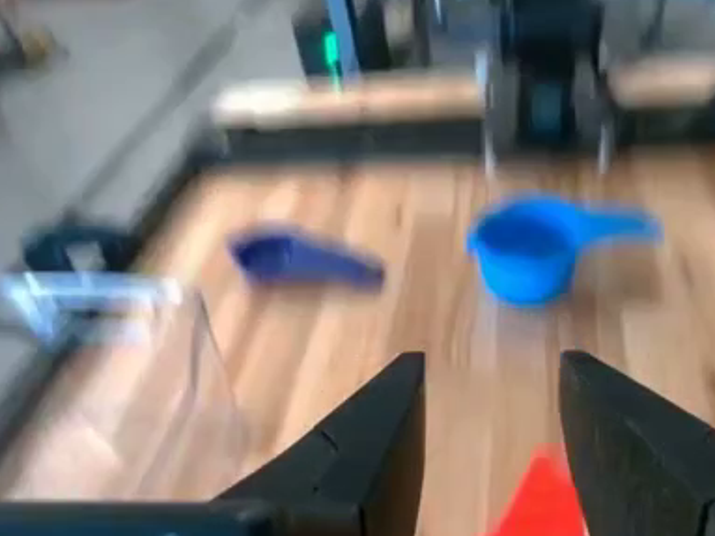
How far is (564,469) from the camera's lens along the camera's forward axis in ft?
1.085

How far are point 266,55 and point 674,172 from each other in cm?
305.8

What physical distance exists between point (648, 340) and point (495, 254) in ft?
0.406

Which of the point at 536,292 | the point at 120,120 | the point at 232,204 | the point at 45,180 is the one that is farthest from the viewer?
the point at 120,120

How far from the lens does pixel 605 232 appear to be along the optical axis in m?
0.416

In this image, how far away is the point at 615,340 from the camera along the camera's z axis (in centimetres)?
39.3

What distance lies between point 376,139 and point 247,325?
0.842 ft

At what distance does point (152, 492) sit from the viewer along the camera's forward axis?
0.387 m

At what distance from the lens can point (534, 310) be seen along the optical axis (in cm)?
42.9

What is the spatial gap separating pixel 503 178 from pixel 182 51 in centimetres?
338.7

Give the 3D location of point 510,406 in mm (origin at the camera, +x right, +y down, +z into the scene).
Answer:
(98, 88, 374)

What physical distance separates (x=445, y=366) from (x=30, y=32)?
4614 mm

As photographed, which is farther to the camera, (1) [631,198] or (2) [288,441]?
(1) [631,198]

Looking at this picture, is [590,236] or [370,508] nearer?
[370,508]

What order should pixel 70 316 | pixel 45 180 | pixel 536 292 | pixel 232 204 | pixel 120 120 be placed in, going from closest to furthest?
pixel 536 292 → pixel 70 316 → pixel 232 204 → pixel 45 180 → pixel 120 120

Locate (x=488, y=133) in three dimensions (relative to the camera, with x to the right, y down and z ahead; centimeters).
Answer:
(12.9, -13.2, 58.5)

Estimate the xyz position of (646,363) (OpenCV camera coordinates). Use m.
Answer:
(0.189, 0.062, 0.373)

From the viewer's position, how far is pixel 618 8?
0.488m

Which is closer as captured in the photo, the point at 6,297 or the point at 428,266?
the point at 6,297

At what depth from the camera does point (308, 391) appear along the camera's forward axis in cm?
42.0

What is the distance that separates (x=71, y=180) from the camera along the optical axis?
2.664 meters

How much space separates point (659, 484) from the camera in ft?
0.211

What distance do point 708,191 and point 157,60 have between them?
3482mm
